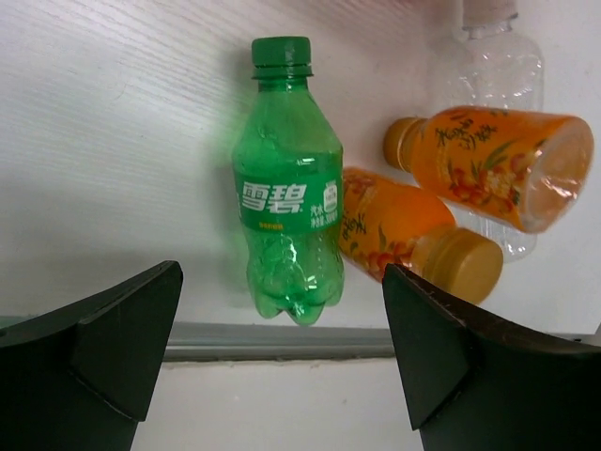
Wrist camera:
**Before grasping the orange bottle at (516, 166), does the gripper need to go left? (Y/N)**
N

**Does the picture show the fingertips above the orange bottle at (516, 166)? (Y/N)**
N.

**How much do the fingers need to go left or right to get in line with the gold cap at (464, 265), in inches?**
Something like 3.4 inches right.

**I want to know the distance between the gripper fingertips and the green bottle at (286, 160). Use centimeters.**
roughly 5.9 centimeters

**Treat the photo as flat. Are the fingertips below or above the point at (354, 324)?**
The fingertips appear above the point at (354, 324) in the photo.

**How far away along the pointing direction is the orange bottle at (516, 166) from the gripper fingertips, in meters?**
Approximately 0.054 meters.

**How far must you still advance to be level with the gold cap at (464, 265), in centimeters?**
1.6 centimeters or so.

